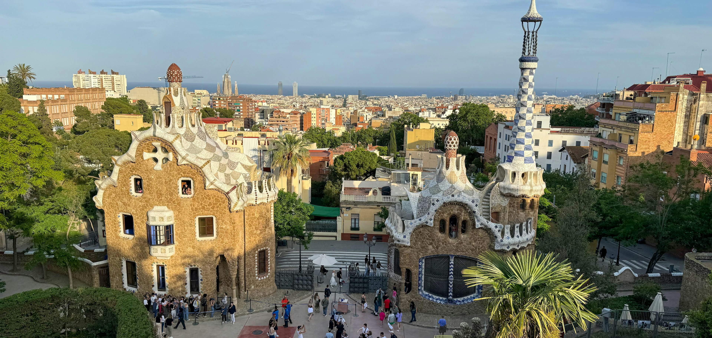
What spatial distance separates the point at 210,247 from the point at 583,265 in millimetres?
20723

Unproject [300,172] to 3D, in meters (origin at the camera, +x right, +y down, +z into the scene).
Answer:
(-5.59, 0.39, 51.19)

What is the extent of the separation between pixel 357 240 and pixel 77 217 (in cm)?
2224

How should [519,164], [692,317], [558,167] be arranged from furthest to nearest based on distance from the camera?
1. [558,167]
2. [519,164]
3. [692,317]

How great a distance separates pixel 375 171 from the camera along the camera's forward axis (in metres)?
60.2

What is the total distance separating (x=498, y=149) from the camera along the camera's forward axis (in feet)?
250

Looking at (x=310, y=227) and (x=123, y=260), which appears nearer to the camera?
(x=123, y=260)

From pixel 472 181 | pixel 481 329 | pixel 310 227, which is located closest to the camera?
pixel 481 329

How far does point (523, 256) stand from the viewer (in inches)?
757

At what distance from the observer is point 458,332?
22844mm

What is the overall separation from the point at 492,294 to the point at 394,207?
46.1 ft

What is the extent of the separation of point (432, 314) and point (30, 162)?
29.1 m

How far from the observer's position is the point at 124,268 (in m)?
30.5

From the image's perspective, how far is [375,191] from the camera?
44375 millimetres

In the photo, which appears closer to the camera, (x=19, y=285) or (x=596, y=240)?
(x=19, y=285)

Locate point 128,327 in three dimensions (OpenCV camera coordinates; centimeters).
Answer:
(-1004, 702, 2233)

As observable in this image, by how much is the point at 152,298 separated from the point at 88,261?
6693 millimetres

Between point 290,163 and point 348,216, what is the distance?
7.67m

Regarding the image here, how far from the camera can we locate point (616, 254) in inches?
1635

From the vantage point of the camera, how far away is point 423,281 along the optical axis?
28.2 m

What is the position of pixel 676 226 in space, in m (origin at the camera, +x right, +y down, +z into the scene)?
(21.70, 3.88, 34.22)

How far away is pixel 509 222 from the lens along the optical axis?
28656mm

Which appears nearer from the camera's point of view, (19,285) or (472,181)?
(19,285)
